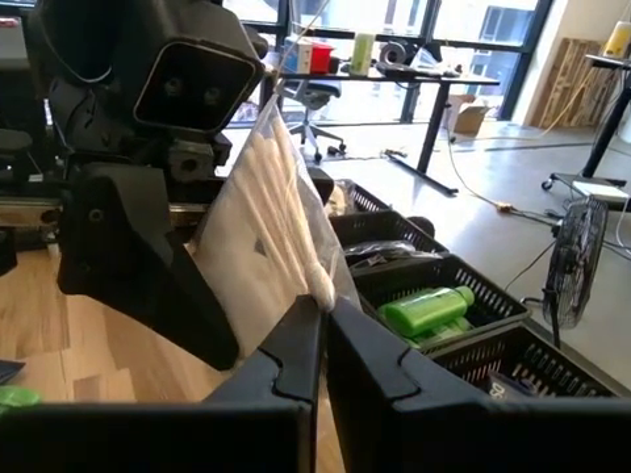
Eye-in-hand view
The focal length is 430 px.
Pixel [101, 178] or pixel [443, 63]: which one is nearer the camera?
pixel [101, 178]
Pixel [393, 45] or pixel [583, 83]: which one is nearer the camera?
pixel [393, 45]
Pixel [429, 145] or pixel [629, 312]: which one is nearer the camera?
pixel [629, 312]
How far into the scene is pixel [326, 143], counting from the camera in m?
about 3.64 metres
